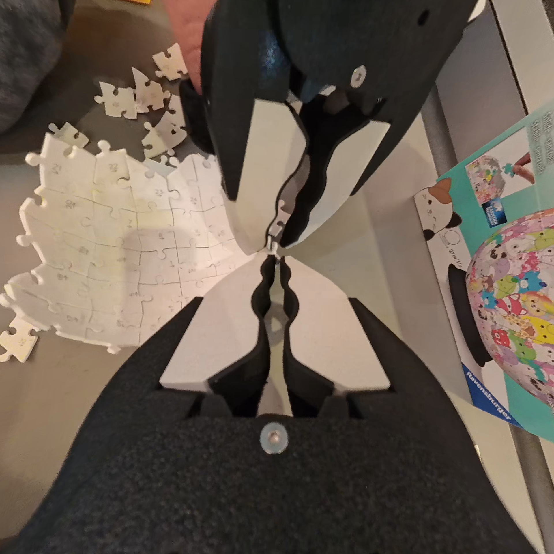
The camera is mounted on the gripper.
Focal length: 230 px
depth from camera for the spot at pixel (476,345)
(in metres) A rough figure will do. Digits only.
0.18
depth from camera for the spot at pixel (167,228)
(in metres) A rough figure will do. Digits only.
0.17
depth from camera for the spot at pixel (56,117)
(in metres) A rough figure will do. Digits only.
0.19
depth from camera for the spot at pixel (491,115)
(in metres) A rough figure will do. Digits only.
0.24
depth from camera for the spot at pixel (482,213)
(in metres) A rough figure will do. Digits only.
0.16
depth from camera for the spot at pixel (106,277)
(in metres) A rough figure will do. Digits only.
0.15
